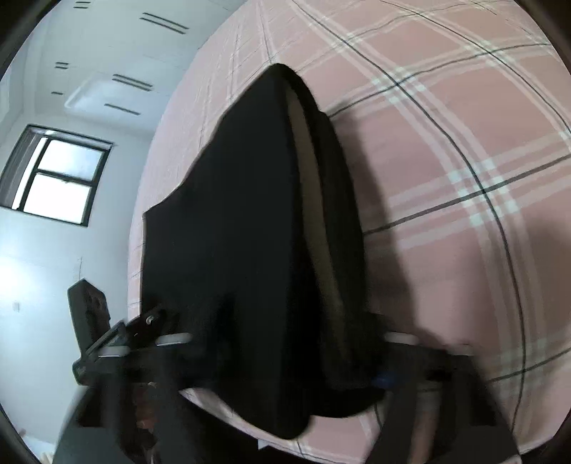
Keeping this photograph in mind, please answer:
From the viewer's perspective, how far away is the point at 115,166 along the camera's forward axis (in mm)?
1918

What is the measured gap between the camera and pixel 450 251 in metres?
0.090

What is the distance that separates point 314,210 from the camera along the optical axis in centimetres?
9.9

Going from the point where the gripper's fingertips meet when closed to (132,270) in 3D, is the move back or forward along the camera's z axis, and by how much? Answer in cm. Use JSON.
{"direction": "forward", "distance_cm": 54.9}

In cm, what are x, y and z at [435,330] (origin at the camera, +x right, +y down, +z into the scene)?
(7.7, 4.7, 8.8)

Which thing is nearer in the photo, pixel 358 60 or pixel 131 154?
pixel 358 60

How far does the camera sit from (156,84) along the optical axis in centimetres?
158.2

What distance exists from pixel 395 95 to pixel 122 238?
2.502m

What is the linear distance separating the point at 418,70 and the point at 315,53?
13.2cm

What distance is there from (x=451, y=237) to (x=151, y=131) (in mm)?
3098

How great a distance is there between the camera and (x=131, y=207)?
201.6 cm

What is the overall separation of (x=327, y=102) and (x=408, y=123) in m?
0.079

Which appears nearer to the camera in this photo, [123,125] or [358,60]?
[358,60]

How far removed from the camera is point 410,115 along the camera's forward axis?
0.111m

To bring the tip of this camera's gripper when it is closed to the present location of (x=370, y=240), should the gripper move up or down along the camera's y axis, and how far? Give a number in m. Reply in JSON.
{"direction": "up", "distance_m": 0.035}

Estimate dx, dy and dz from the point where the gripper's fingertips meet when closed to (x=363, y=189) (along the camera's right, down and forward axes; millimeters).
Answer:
(47, -68, 2)

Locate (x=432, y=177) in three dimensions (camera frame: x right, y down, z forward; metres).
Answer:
(0.081, -0.034, 0.100)

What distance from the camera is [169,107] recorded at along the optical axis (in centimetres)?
88.6

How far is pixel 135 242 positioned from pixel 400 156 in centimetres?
88.5

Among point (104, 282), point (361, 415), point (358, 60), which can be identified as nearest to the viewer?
point (361, 415)

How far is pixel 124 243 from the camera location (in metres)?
1.868

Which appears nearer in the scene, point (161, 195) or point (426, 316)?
point (426, 316)

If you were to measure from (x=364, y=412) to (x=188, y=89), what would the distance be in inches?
37.93

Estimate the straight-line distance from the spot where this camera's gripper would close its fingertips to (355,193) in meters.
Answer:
0.079

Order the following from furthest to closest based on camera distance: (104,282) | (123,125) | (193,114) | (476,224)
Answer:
(123,125) → (104,282) → (193,114) → (476,224)

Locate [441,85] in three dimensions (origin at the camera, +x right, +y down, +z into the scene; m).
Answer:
(0.104, -0.103, 0.093)

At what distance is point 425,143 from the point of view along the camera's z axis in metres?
0.104
